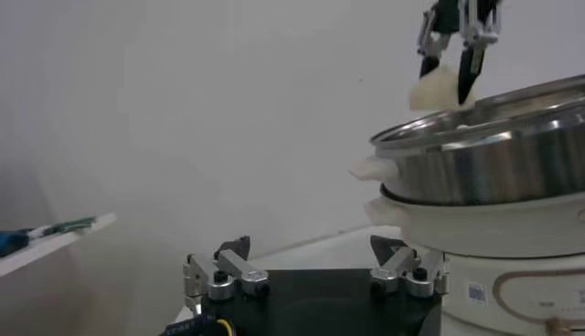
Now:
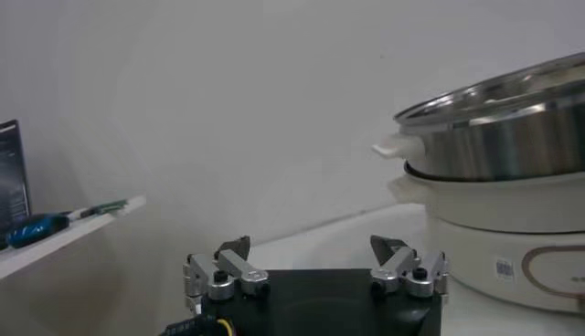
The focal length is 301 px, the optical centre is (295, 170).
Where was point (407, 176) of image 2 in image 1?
[383, 198]
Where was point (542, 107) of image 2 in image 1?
[508, 135]
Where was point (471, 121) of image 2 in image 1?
[443, 146]
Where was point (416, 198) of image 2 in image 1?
[390, 220]
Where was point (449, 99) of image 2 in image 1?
[423, 123]
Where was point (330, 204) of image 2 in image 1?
[308, 224]
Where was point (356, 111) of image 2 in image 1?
[335, 132]
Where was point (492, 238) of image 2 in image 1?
[464, 263]
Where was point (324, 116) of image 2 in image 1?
[304, 136]
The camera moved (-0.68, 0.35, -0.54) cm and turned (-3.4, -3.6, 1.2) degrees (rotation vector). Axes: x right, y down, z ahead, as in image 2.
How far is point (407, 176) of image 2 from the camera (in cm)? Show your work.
In image 1: (383, 198)
Lens distortion: small
With the camera's turn undone = (383, 198) rotated by (3.4, 3.6, -1.2) degrees = (404, 178)
Parallax in x = 404 - 407 = -3 px, too small to triangulate
Estimated depth ≈ 38.7 cm
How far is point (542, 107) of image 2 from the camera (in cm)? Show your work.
In image 1: (508, 135)
Lens distortion: small
With the camera's turn undone = (508, 135) rotated by (3.4, 3.6, -1.2) degrees = (539, 110)
Parallax in x = 539 - 542 = -3 px, too small to triangulate
Estimated depth ≈ 23.9 cm
